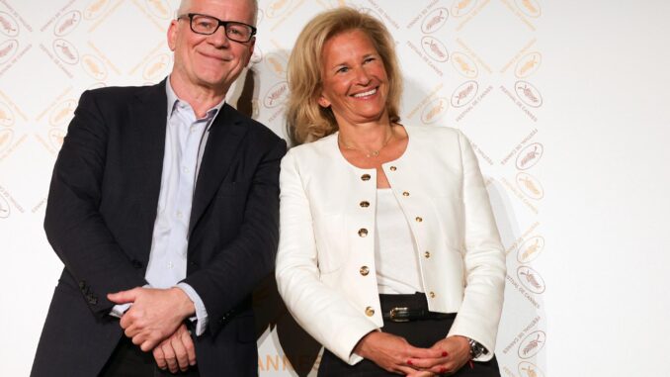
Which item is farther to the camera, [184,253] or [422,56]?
[422,56]

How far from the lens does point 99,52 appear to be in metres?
2.98

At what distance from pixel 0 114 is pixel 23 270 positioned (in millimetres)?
631

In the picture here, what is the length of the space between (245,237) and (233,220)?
101mm

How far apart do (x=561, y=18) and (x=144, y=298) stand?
6.79 feet

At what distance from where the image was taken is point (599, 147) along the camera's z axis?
118 inches

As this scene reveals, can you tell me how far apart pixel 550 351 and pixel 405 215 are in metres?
1.03

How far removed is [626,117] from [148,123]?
190 cm

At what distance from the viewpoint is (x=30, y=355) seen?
285cm

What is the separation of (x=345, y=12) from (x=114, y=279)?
1284 millimetres

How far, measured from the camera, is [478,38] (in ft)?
10.0

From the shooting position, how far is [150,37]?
3000 mm

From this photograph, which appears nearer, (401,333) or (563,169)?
(401,333)

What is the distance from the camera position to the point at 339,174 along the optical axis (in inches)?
96.0

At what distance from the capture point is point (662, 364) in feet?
9.46

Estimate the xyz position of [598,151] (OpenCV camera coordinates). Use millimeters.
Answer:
(1071, -149, 2984)

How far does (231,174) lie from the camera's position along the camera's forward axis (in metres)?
2.40

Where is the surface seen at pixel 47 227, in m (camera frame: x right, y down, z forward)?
(-0.85, 0.11, 2.18)

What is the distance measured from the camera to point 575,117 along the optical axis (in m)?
3.00

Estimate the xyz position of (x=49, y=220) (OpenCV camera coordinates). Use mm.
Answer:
(-845, 94, 2174)

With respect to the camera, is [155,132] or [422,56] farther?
[422,56]
